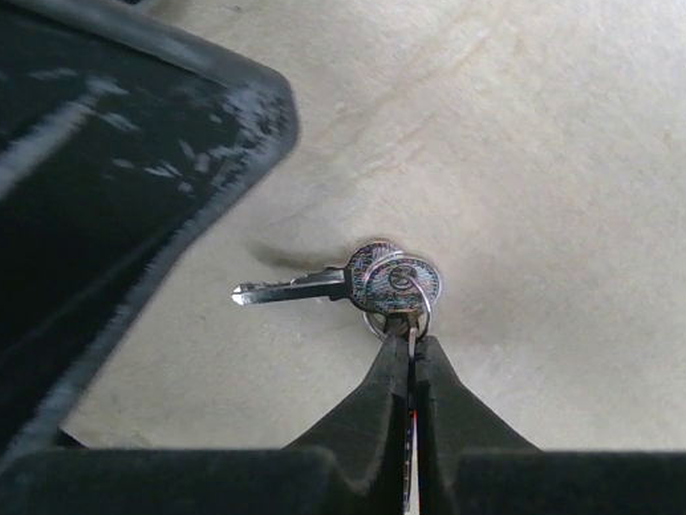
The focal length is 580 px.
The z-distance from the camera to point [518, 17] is twelve centimetres.
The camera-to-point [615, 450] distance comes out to fifteen centimetres.
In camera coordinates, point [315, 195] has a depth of fourteen centimetres.
